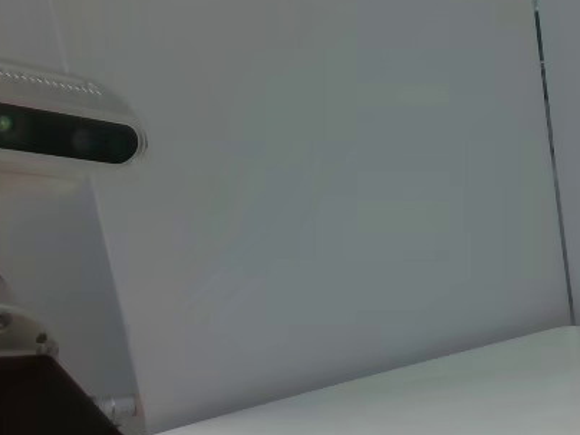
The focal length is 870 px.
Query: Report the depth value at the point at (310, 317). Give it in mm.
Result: 799 mm.
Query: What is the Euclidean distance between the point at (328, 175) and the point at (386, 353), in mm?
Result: 181 mm.
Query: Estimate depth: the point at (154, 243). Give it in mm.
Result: 756 mm.
